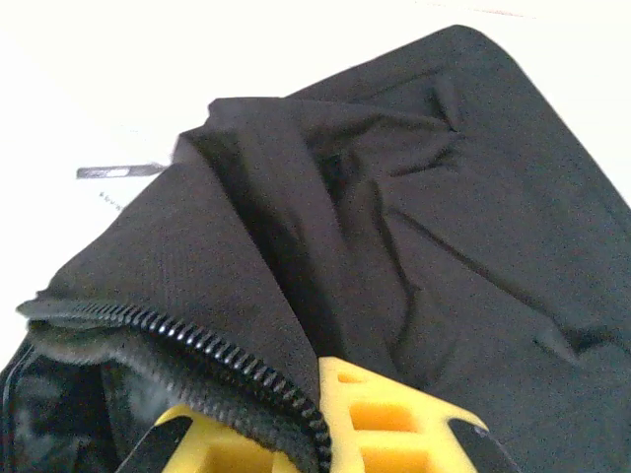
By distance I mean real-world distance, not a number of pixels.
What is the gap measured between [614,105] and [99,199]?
0.524 metres

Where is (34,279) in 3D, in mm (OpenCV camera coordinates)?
(-317, 49, 435)

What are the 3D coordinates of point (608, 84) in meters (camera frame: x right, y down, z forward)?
(0.279, -0.144, 0.363)

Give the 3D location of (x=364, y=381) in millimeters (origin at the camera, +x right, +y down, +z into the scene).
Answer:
(10, 29, 77)

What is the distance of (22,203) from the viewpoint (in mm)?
466

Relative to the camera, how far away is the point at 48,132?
48.5cm

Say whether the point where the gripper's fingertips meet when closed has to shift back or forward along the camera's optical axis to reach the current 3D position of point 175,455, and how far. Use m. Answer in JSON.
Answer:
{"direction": "back", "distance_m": 0.040}

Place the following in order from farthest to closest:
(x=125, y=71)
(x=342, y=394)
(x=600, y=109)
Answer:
1. (x=125, y=71)
2. (x=600, y=109)
3. (x=342, y=394)

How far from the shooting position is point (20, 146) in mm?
489

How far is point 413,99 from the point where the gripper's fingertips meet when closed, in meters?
0.302

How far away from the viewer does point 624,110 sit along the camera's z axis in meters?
0.354

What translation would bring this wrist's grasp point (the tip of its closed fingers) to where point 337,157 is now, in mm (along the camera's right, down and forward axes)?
(19, -101, 236)

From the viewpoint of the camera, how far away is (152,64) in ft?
1.568

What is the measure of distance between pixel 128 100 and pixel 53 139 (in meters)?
0.109

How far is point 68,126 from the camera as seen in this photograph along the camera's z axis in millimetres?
481

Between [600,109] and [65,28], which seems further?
[65,28]

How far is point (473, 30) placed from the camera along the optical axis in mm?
382

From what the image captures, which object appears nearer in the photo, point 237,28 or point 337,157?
point 337,157

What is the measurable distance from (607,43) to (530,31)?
0.070 meters

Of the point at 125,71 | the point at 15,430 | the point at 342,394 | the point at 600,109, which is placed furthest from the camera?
the point at 125,71

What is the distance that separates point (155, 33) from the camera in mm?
490

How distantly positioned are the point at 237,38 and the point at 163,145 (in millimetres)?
156

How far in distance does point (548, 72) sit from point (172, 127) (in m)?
0.403

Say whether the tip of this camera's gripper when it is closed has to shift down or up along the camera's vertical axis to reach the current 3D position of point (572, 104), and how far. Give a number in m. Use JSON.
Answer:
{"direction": "up", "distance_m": 0.159}

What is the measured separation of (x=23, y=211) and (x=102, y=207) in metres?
0.120

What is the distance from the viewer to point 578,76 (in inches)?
14.56
